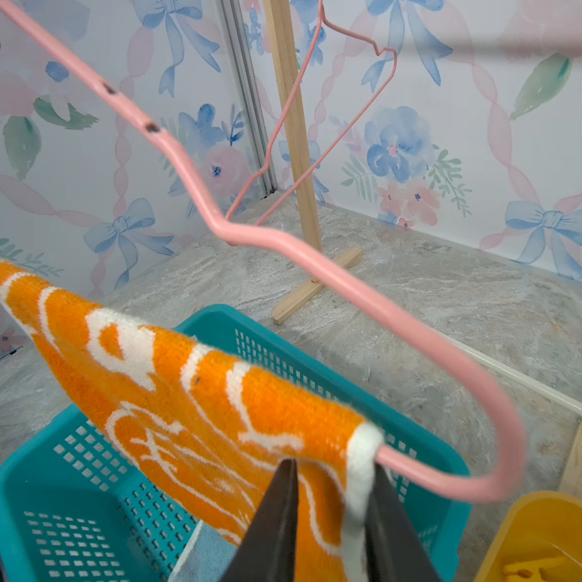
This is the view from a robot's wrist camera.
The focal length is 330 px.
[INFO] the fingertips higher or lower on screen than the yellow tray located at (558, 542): Higher.
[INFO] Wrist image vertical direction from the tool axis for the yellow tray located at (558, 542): Down.
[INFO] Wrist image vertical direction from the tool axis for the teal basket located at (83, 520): Down.
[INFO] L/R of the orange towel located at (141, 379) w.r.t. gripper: Left.
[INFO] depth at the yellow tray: 29.7 cm.
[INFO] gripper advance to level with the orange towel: 4.3 cm.
